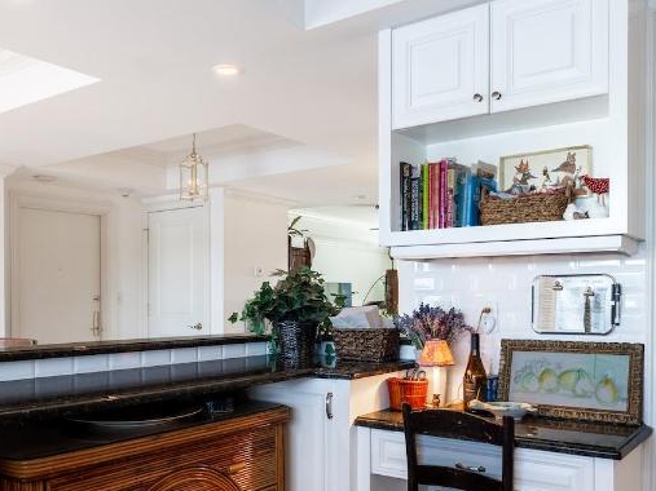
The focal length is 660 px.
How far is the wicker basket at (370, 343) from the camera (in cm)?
282.4
